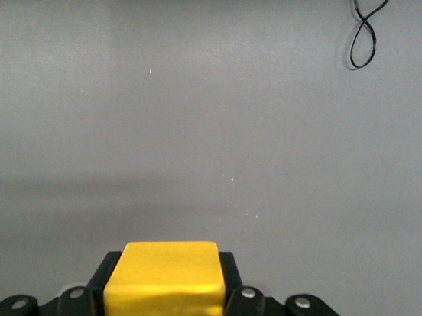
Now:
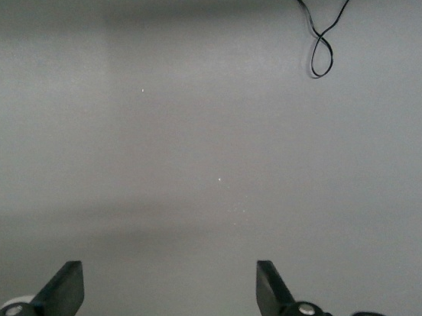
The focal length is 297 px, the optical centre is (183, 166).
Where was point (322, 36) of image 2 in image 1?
[366, 20]
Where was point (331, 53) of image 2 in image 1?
[374, 41]
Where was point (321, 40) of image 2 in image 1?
[364, 25]
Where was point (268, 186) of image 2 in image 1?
[287, 190]
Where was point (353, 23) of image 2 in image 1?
[405, 5]
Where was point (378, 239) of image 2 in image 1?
[402, 255]
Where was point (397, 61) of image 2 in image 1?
out of view
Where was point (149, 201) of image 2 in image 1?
[150, 199]
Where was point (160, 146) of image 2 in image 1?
[166, 138]
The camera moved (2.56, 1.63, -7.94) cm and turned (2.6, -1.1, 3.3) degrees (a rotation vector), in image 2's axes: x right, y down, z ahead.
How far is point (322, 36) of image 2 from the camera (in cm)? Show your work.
In image 1: (366, 20)
Lens distortion: small
Without the rotation = (366, 20) rotated by (-2.6, 1.1, -3.3) degrees = (362, 25)
Parallax in x = 362 − 322 = 40 px
Pixels from centre = 362 − 183 = 179 px
Depth = (focal length × move right − pixels from centre × move ahead) ÷ parallax = (297 × 2.56 − 179 × (-7.94)) ÷ 40 = (760.32 − (-1421.26)) ÷ 40 = 2181.58 ÷ 40 = 54.5 cm
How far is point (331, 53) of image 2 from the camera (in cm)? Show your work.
In image 1: (374, 41)
Lens distortion: small
Without the rotation = (374, 41) rotated by (-2.6, 1.1, -3.3) degrees = (371, 44)
Parallax in x = 371 − 331 = 40 px
Pixels from centre = 371 − 183 = 188 px
Depth = (focal length × move right − pixels from centre × move ahead) ÷ parallax = (297 × 2.56 − 188 × (-7.94)) ÷ 40 = (760.32 − (-1492.72)) ÷ 40 = 2253.04 ÷ 40 = 56.3 cm
